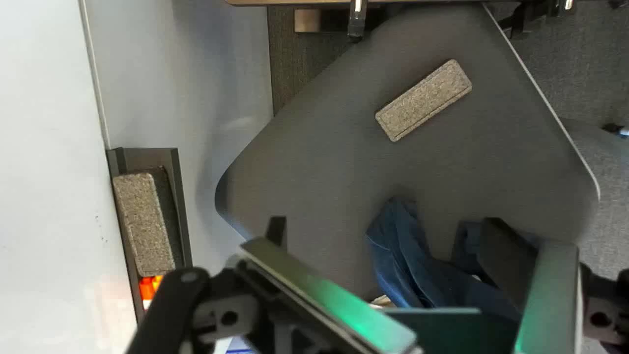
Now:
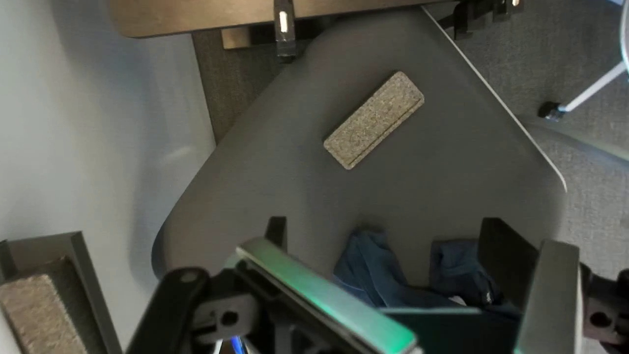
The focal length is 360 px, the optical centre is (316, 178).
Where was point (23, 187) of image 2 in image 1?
[135, 112]
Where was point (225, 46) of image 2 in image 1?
[296, 29]
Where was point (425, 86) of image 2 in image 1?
[474, 75]
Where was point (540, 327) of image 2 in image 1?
on the gripper
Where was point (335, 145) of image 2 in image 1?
[385, 118]
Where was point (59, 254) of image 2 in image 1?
[159, 163]
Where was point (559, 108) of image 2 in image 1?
[622, 132]
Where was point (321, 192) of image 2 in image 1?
[366, 157]
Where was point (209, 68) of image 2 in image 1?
[279, 48]
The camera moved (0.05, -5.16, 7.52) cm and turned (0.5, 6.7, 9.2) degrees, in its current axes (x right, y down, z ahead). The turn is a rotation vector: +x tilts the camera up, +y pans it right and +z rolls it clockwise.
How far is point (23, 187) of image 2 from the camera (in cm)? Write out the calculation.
In image 1: (135, 112)
Lens distortion: small
Without the rotation = (135, 112) rotated by (-0.5, -6.7, -9.2) degrees = (70, 146)
Disparity in x = 70 - 23 = 47 px
Pixels from centre = 70 - 316 = -246 px
Depth = (focal length * move right - pixels from centre * move ahead) / disparity = (360 * 0.05 - (-246) * 7.52) / 47 = (18 - (-1849.92)) / 47 = 1867.92 / 47 = 39.7 cm
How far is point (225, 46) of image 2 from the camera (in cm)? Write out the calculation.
In image 1: (296, 29)
Lens distortion: small
Without the rotation = (296, 29) rotated by (-0.5, -6.7, -9.2) degrees = (230, 39)
Disparity in y = 39 - 46 = -7 px, too small to triangulate
Depth by eye ≈ 124.1 cm
